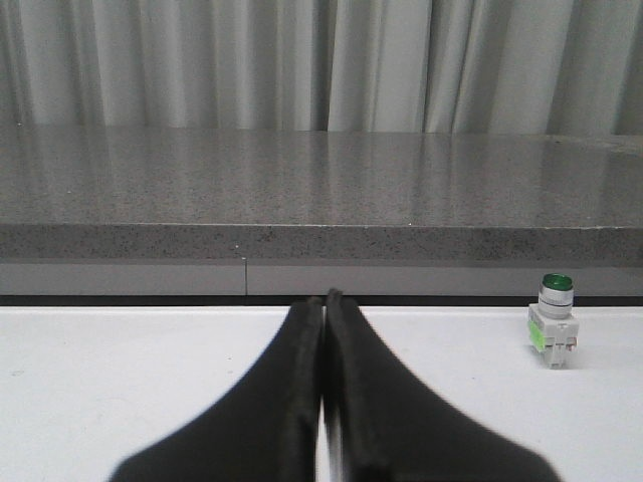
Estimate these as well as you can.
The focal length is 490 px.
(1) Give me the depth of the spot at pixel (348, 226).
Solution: ~0.514 m
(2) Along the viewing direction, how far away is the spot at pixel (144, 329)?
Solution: ~0.497 m
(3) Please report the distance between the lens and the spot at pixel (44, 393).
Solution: ~0.408 m
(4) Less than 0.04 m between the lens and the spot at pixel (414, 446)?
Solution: nope
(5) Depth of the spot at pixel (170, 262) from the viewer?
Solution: ~0.530 m
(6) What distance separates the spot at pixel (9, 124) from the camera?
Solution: ~1.135 m
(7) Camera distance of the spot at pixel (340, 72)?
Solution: ~1.075 m
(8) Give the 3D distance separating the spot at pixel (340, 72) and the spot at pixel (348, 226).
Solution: ~0.650 m
